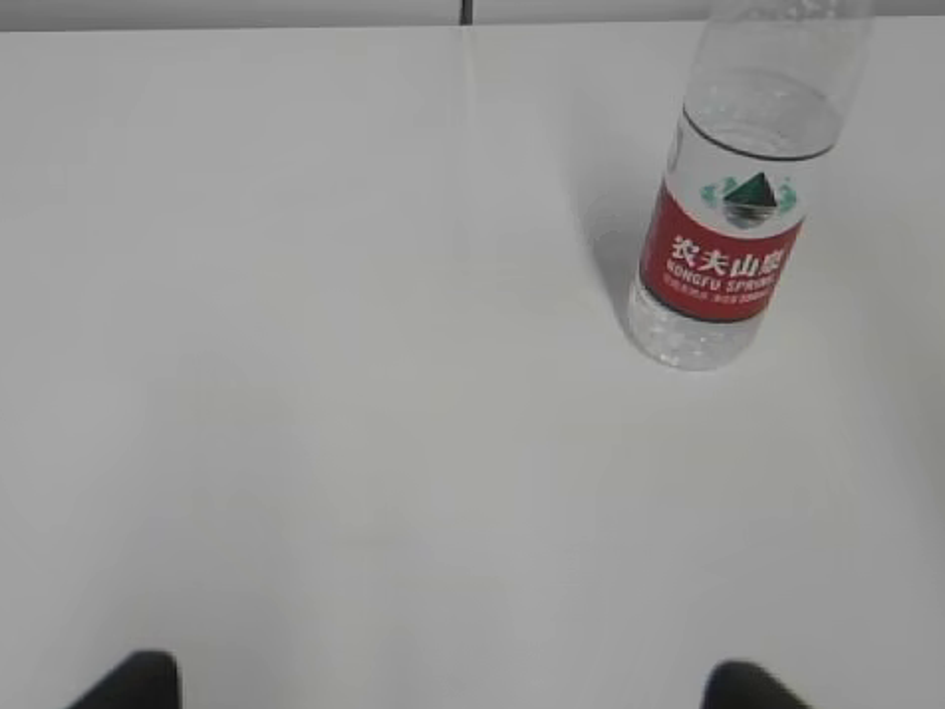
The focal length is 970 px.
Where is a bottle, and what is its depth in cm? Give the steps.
Location: (777, 68)
Endpoints: (670, 155), (810, 194)
Span in pixels = sqrt((810 - 670)^2 + (194 - 155)^2) = 145 px
Actual span ≈ 5.6 cm
Depth = focal length * actual span / span in pixels = 970 * 5.6 / 145 = 37.5 cm
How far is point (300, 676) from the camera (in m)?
0.358
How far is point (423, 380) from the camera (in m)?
0.458
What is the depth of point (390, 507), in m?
0.409
